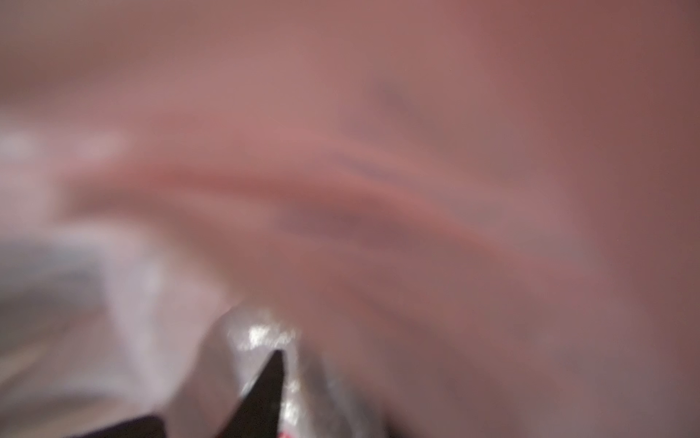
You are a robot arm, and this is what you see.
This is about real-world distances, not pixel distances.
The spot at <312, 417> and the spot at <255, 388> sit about 2.4cm from each other.
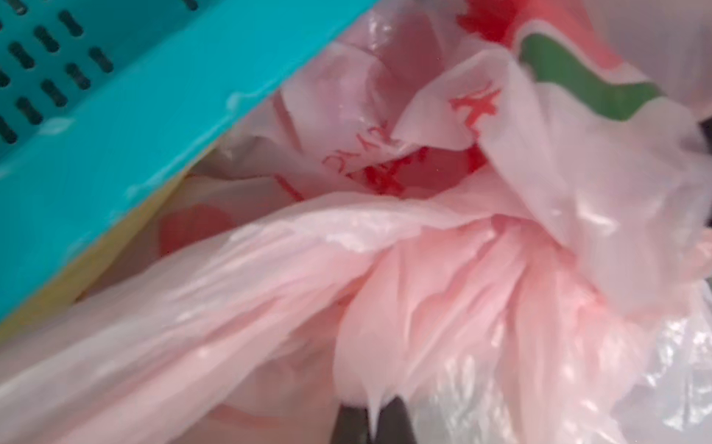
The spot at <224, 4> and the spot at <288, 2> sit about 1.1cm from each other.
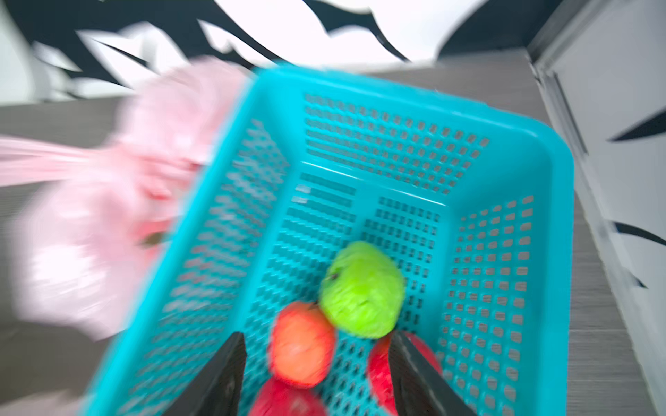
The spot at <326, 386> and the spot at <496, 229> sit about 20.6cm from each other.
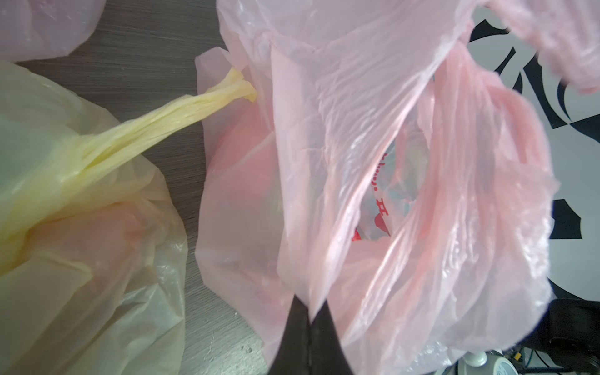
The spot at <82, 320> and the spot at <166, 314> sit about 5.7cm from each other.
